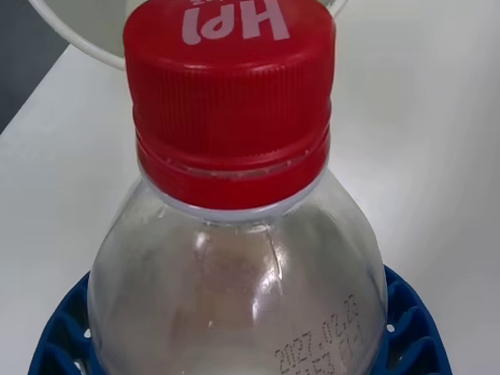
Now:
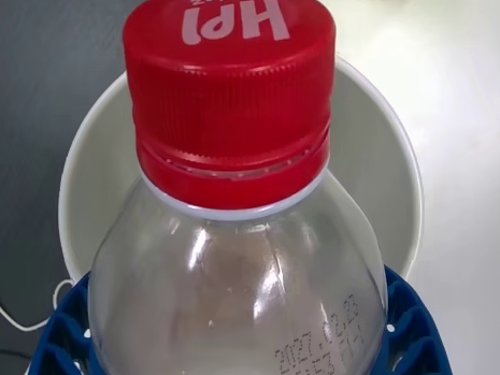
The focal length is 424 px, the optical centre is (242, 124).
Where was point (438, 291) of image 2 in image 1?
[392, 166]
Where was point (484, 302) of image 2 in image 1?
[438, 182]
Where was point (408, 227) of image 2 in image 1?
out of view
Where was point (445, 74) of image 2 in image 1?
out of view
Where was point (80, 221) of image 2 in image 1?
out of view
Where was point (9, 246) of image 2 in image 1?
out of view
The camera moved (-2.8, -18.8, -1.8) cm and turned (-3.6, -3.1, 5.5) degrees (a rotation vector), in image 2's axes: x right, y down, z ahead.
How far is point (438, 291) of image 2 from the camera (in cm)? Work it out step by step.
In image 1: (392, 166)
Lens distortion: small
Without the rotation = (392, 166) rotated by (3.6, 3.1, -5.5) degrees = (420, 124)
Parallax in y = 124 - 291 = -167 px
Pixels from centre = 124 - 124 = 0 px
Depth = (focal length * move down - pixels from centre * move ahead) / parallax = (424 * (-18.8) - 0 * (-1.8)) / (-167) = (-7971.2 - 0) / (-167) = -7971.2 / (-167) = 47.7 cm
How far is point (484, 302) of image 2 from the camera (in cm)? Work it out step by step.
In image 1: (438, 182)
Lens distortion: small
Without the rotation = (438, 182) rotated by (3.6, 3.1, -5.5) degrees = (469, 136)
Parallax in y = 136 - 302 = -166 px
Pixels from centre = 136 - 124 = 12 px
Depth = (focal length * move down - pixels from centre * move ahead) / parallax = (424 * (-18.8) - 12 * (-1.8)) / (-166) = (-7971.2 - (-21.6)) / (-166) = -7949.6 / (-166) = 47.9 cm
